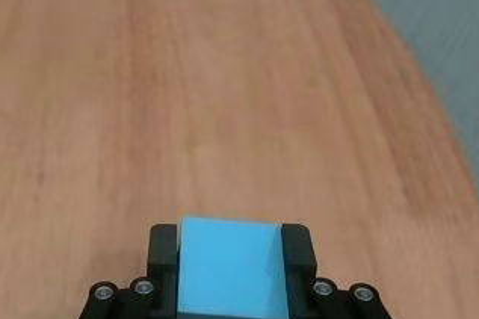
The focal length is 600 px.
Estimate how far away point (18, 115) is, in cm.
23.2
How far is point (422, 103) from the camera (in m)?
0.28
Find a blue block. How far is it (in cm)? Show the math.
Pixel: (234, 315)
Edges: (179, 288), (284, 288)
Size in pixels = 284 - 179 = 105 px
Real size ≈ 2.7 cm
Distance from the camera = focal length · real size / size in pixels = 600 · 2.7 / 105 = 15.4 cm
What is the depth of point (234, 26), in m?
0.30
